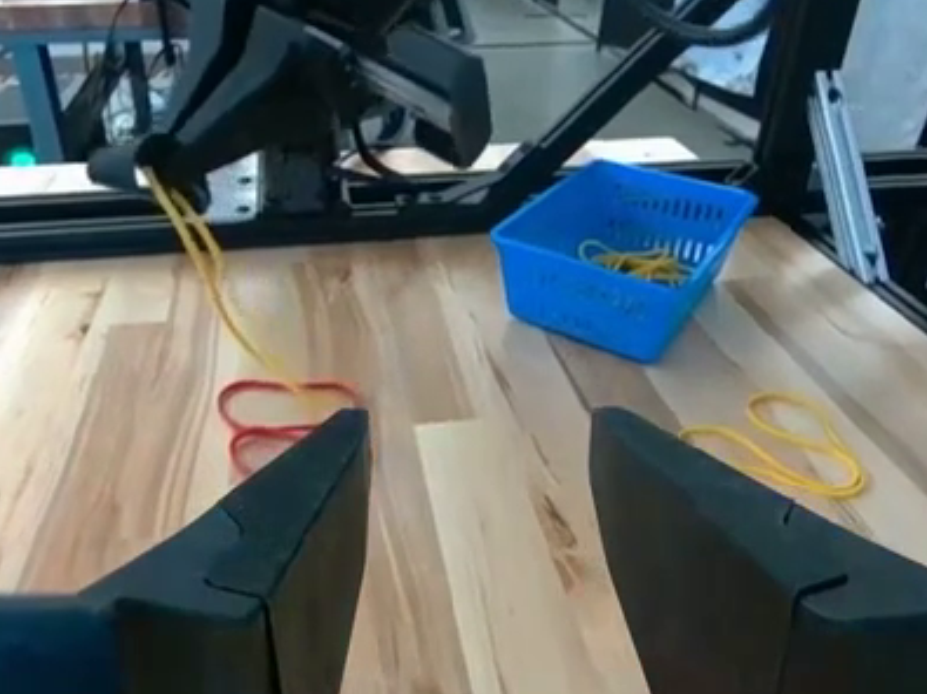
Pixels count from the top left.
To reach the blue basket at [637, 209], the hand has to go right.
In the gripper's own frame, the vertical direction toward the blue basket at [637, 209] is down.
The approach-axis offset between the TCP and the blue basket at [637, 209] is 16.6 in.
